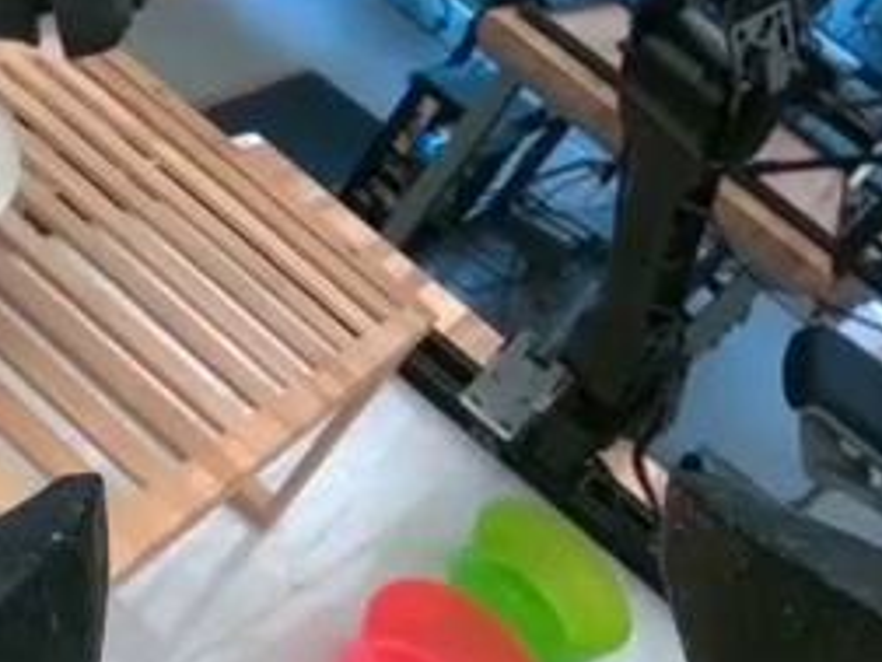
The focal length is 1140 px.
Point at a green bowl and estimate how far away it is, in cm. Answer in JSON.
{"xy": [530, 565], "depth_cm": 73.8}
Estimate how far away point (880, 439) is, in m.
2.484
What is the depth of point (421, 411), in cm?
88.4
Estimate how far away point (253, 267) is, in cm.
53.5
